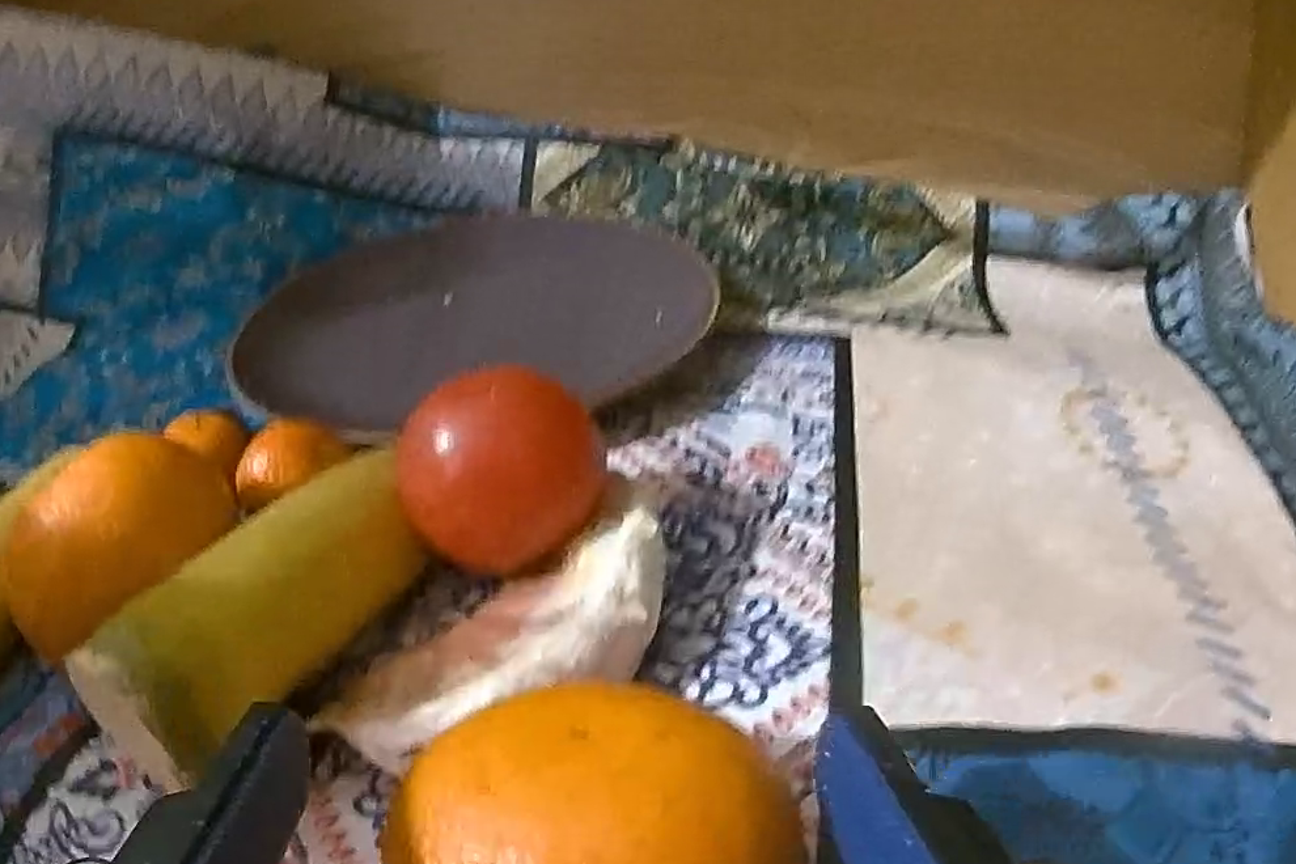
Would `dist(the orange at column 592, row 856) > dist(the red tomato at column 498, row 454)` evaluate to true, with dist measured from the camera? No
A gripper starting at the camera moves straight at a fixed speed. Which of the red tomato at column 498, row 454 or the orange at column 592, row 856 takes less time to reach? The orange
